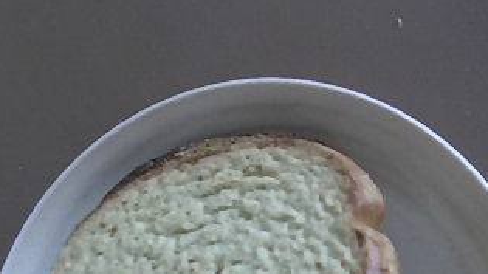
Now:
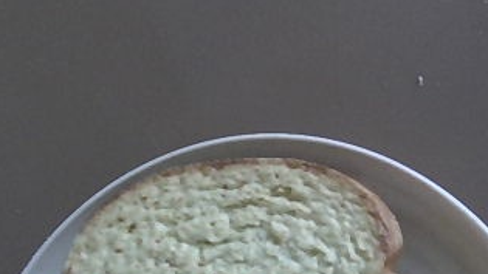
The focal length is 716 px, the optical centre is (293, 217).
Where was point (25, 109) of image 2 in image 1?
[21, 68]
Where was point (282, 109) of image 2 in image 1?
[268, 56]
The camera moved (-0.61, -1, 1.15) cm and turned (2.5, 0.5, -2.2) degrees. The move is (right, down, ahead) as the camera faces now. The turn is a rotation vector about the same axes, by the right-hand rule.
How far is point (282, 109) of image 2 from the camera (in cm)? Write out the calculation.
In image 1: (268, 56)
Lens distortion: small
With the camera's turn undone = (268, 56) rotated by (-2.5, -0.5, 2.2) degrees = (268, 88)
Disparity in y = 88 - 109 = -21 px
Pixels from centre = 88 - 217 = -129 px
Depth = (focal length * move down - pixels from centre * move ahead) / disparity = (716 * (-1) - (-129) * 1.15) / (-21) = (-716 - (-148.35)) / (-21) = -567.65 / (-21) = 27.0 cm
